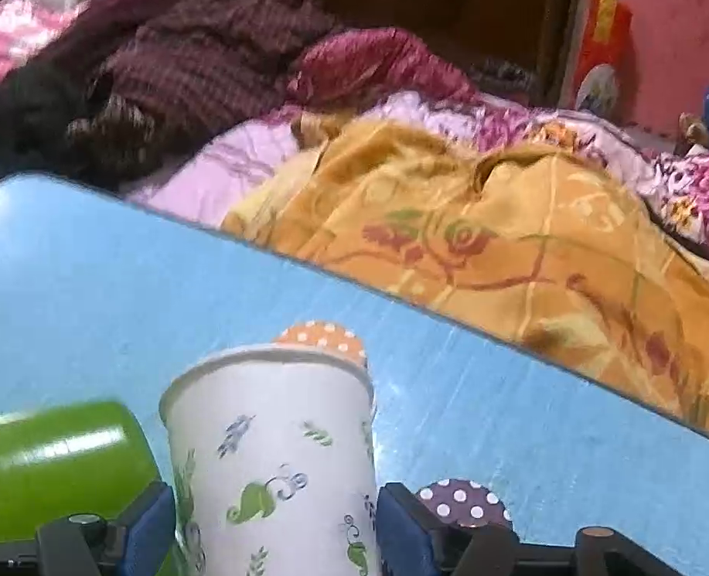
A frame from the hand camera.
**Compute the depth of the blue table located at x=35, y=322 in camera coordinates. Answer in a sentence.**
Seen from the camera, the blue table located at x=35, y=322 lies at a depth of 0.244 metres.

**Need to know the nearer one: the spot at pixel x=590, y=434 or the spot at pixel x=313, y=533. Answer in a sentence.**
In the depth comparison of the spot at pixel x=590, y=434 and the spot at pixel x=313, y=533, the closer one is the spot at pixel x=313, y=533.

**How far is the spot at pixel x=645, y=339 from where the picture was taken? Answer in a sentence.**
In this image, the depth of the spot at pixel x=645, y=339 is roughly 0.478 metres.

